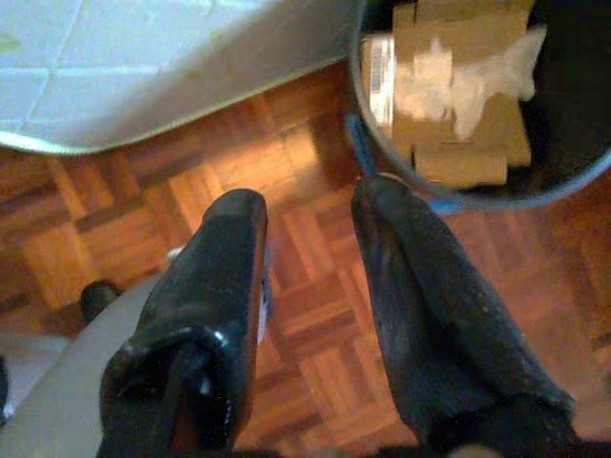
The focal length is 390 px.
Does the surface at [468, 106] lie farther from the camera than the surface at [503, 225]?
No

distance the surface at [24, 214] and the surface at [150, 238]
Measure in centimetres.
Around 20.9 centimetres

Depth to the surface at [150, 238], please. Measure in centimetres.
Around 66.5 centimetres

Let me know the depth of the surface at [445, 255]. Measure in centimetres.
Around 6.4 centimetres

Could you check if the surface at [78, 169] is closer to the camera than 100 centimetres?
Yes

